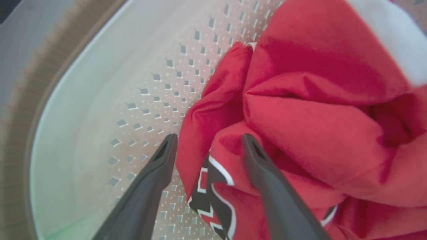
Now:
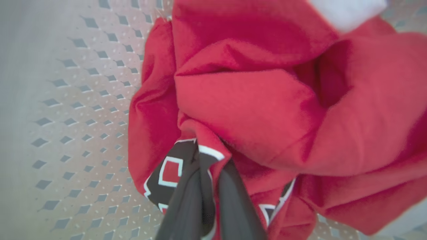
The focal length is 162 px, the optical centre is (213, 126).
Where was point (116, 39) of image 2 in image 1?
[204, 52]
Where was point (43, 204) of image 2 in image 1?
[111, 179]
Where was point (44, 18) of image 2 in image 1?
[173, 23]
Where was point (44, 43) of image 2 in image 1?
[162, 42]
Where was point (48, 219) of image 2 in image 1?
[112, 195]
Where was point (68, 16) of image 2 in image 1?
[187, 26]
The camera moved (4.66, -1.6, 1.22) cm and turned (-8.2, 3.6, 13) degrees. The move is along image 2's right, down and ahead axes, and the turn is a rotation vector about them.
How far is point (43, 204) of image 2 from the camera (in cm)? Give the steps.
Match in image 1: (111, 179)
Lens distortion: too large to triangulate
Depth by eye ≈ 10.8 cm
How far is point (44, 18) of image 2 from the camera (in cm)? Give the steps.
Match in image 1: (173, 23)
Lens distortion: too large to triangulate
Depth by eye ≈ 8.8 cm
